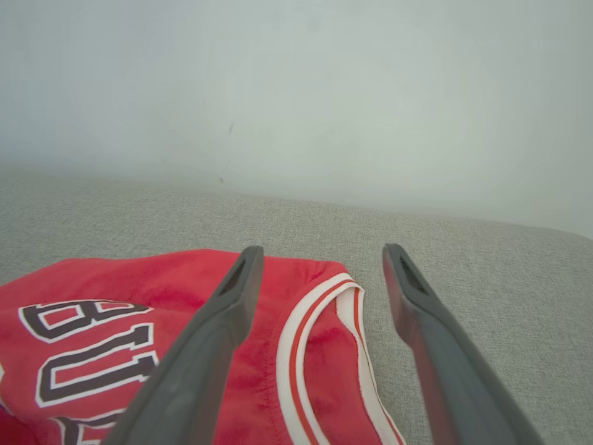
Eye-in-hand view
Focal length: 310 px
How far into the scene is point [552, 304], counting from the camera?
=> 20.5 centimeters
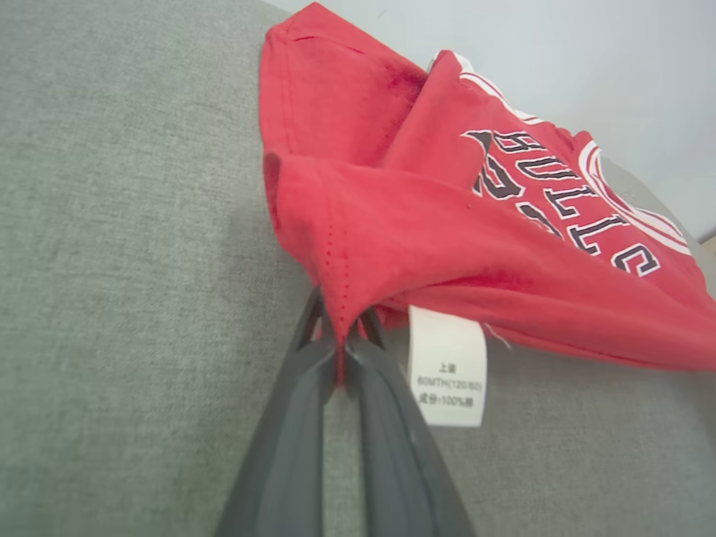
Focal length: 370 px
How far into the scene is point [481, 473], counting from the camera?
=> 13.9 centimeters
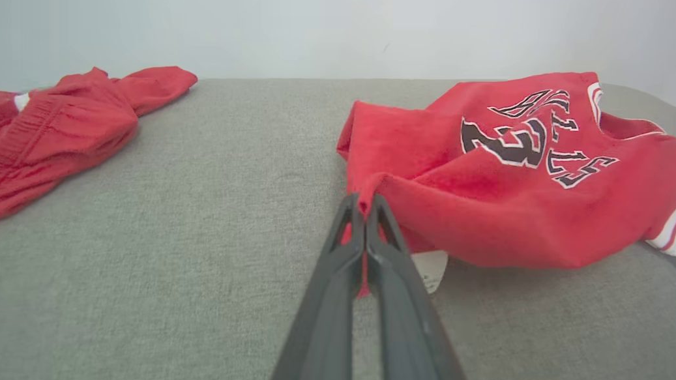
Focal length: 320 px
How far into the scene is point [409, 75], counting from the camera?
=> 66.7 centimeters
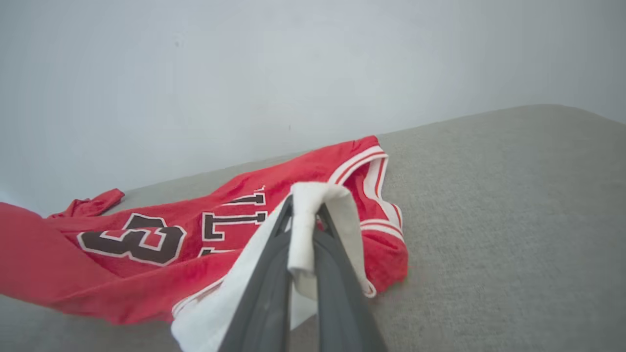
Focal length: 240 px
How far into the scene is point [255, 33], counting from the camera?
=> 50.6 centimeters
